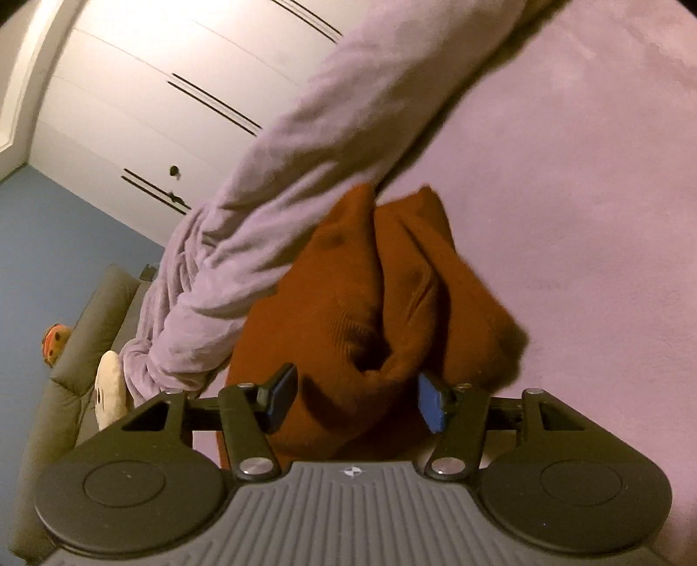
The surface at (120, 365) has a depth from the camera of 70.3 centimeters.
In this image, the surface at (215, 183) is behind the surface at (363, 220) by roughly 187.9 centimeters.
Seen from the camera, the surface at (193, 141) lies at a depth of 185.4 centimeters.
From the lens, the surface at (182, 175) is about 200.4 centimeters away.
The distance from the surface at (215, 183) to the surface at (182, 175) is 26.4 centimeters.
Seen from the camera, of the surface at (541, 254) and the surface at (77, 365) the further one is the surface at (77, 365).
